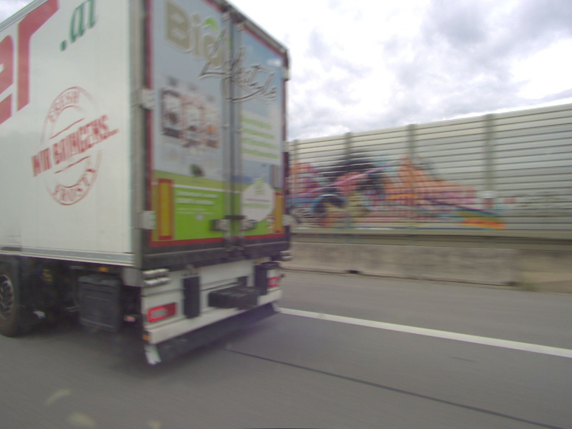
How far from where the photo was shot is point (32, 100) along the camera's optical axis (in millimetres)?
4021

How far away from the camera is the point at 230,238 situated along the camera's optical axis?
8.70 ft

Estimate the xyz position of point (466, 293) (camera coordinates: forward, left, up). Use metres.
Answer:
(7.56, -3.88, -1.64)

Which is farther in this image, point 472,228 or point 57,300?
point 472,228

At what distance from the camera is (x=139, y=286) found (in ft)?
17.6

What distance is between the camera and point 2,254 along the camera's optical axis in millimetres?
4469

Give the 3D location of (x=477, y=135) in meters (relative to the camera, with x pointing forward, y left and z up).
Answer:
(9.70, -5.23, 2.07)

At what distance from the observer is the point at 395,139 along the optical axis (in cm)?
1084

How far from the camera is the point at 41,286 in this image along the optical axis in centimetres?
424

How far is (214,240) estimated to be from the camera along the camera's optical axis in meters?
2.62

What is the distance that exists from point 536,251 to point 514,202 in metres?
1.30

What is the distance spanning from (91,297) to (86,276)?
34 centimetres

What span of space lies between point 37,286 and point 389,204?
912cm

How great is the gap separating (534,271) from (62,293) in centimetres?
886

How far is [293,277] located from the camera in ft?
12.8

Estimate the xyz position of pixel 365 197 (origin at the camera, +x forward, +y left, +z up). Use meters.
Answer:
(11.21, -2.52, 0.50)

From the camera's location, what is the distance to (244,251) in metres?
2.84

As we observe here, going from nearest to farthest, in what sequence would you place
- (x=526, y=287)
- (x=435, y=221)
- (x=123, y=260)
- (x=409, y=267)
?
(x=123, y=260)
(x=526, y=287)
(x=409, y=267)
(x=435, y=221)

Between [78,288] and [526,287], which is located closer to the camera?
[78,288]

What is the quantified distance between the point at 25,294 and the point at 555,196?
36.0 feet

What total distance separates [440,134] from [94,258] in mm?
9603

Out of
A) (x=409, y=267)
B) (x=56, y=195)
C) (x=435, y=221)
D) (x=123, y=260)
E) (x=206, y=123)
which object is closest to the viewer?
(x=206, y=123)

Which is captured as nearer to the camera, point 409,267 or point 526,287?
point 526,287
